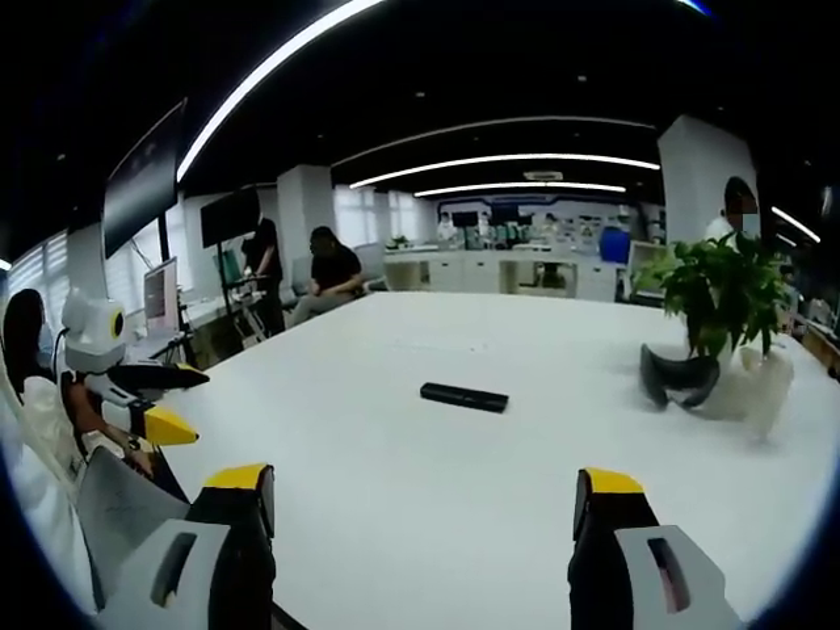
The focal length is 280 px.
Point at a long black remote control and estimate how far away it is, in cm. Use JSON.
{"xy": [474, 399], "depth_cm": 43.2}
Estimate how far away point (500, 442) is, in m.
0.34
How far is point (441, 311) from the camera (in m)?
0.94
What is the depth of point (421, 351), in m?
0.66
